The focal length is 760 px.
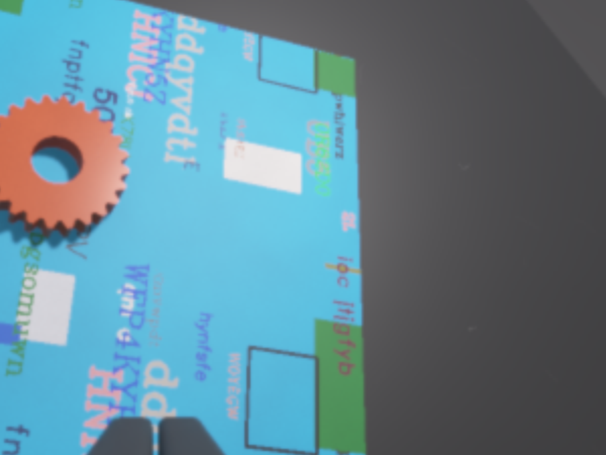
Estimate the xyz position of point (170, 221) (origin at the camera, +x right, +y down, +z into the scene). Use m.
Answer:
(-0.038, -0.002, 0.215)

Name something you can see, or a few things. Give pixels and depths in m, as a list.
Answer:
- gear (39, 193): 0.193 m

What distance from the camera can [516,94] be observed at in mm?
323

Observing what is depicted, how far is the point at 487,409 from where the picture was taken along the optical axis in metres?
0.260

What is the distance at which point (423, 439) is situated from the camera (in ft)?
0.804

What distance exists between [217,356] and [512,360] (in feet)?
0.371

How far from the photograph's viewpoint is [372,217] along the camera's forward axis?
269 mm

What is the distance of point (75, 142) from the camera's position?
0.203 meters

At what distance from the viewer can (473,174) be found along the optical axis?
11.65 inches

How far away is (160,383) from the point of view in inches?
7.75

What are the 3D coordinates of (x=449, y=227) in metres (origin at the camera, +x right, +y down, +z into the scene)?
(0.051, 0.000, 0.281)

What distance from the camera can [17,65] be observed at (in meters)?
0.211

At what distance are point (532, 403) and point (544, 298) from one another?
40 mm
